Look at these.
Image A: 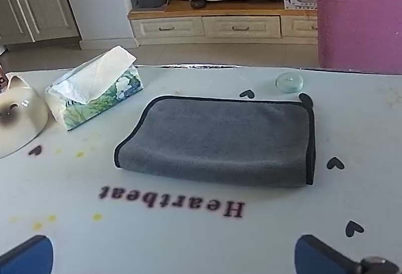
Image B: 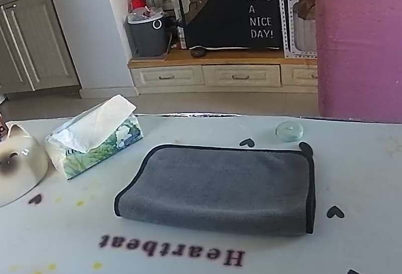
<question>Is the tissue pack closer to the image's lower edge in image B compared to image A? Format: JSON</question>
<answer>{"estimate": "yes"}</answer>
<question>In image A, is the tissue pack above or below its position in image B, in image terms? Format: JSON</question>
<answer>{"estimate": "above"}</answer>
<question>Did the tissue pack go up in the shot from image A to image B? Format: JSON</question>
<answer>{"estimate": "no"}</answer>
